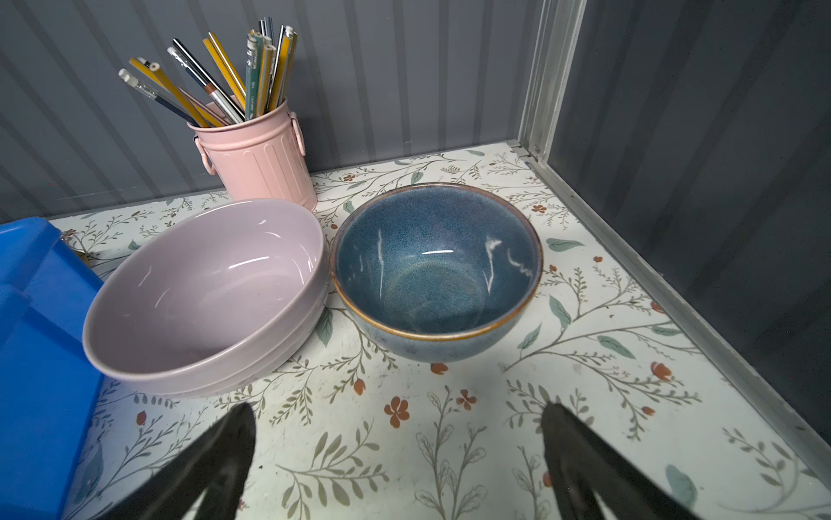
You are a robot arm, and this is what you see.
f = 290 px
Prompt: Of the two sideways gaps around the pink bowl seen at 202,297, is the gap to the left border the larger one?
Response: no

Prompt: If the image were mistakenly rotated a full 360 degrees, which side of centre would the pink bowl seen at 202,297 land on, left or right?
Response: left

